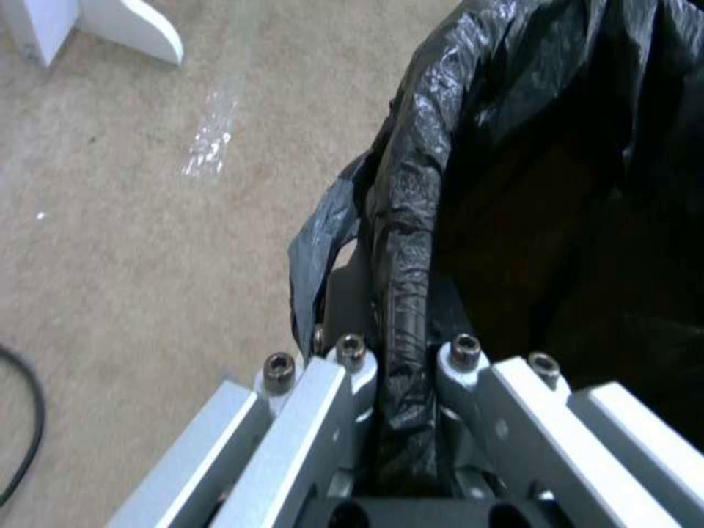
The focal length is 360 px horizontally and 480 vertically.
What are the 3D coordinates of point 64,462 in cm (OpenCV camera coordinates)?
(-28.3, 14.6, 34.7)

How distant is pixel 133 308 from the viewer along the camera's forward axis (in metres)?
0.42

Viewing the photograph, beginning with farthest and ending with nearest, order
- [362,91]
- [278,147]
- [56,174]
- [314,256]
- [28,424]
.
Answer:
1. [362,91]
2. [278,147]
3. [56,174]
4. [28,424]
5. [314,256]

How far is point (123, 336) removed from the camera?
0.41 metres

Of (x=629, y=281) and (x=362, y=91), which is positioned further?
(x=362, y=91)

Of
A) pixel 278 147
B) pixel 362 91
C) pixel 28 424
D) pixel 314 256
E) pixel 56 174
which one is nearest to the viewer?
pixel 314 256

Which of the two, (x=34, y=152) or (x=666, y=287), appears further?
(x=34, y=152)

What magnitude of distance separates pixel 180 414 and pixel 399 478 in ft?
1.23

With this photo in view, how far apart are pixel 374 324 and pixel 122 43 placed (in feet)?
2.12

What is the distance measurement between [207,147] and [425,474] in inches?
21.32

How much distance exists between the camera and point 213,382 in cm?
42.0

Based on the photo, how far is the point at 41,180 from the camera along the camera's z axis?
17.43 inches

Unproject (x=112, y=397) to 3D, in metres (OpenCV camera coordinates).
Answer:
(-0.258, 0.108, 0.381)

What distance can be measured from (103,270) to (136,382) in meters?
0.12

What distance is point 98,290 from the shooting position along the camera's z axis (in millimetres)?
417

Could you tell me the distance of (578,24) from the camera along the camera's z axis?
0.14 m

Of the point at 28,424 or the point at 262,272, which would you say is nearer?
the point at 28,424

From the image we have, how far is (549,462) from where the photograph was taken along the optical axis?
68 mm

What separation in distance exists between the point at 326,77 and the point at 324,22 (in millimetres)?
133

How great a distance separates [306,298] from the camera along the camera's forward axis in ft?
0.46

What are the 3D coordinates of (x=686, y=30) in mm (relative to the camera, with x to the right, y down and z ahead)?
(134, -70, 143)

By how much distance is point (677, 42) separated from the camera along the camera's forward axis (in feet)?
0.47

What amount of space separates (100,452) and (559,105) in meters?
0.45
